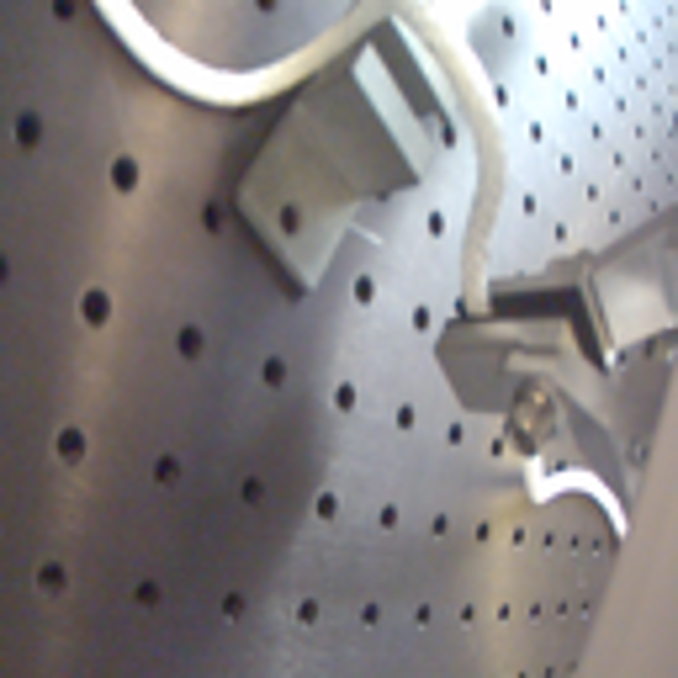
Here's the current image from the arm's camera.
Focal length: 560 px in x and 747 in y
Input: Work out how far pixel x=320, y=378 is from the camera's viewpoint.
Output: Pixel x=320, y=378 has a depth from the camera of 15.6 cm.
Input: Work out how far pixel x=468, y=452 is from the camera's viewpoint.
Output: Pixel x=468, y=452 has a depth from the camera of 19.5 cm.
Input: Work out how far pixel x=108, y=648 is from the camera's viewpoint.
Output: Pixel x=108, y=648 has a depth from the camera of 12.1 cm.
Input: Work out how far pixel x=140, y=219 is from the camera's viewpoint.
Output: Pixel x=140, y=219 has a depth from the camera of 12.4 cm.
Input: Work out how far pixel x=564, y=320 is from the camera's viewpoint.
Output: Pixel x=564, y=320 has a depth from the camera of 10.9 cm.
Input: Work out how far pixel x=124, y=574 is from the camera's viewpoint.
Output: Pixel x=124, y=574 has a depth from the camera of 12.4 cm.
